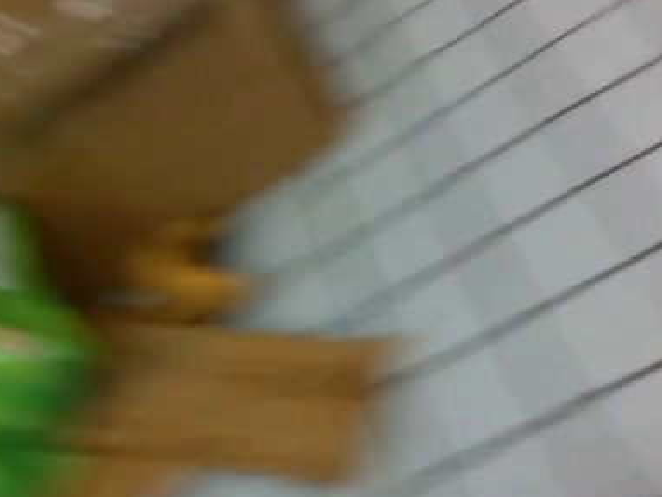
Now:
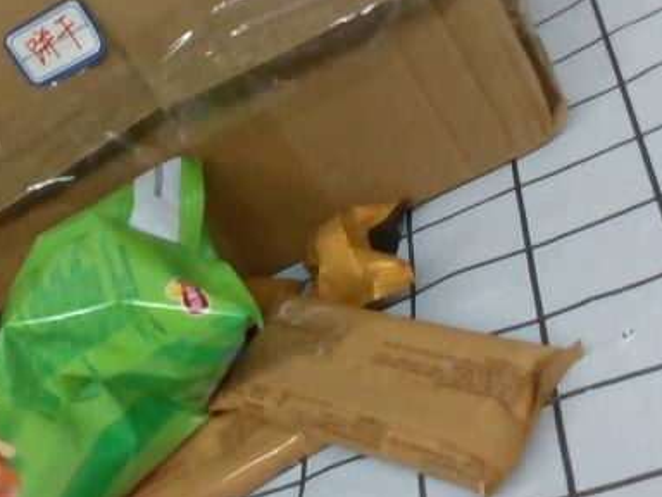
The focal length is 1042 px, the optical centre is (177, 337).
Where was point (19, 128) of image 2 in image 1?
out of view
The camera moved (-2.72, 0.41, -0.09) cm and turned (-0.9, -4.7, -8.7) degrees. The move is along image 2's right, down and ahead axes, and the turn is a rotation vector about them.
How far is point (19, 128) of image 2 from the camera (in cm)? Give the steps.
In image 1: out of view, so can't triangulate
Depth ≈ 43.1 cm
